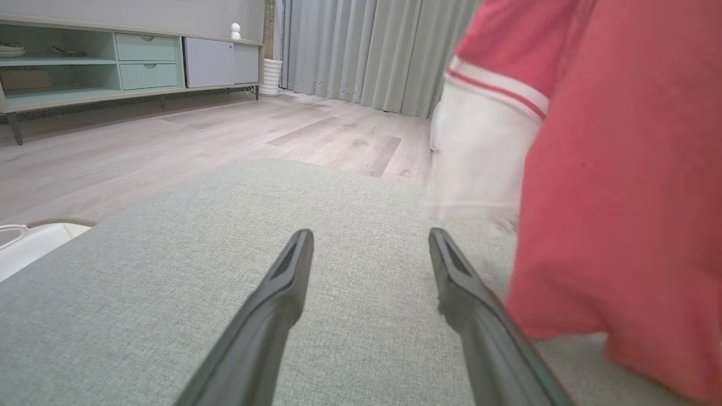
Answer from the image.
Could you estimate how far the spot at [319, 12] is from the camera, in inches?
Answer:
The spot at [319, 12] has a depth from the camera of 136.1in.
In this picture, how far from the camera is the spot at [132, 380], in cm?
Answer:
Looking through the camera, the spot at [132, 380] is about 16.5cm away.
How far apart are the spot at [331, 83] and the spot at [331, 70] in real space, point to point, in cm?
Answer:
A string stretched from the spot at [331, 83] to the spot at [331, 70] would measure 14.5cm.
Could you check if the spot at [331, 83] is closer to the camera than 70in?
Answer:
No
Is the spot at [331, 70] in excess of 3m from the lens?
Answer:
Yes
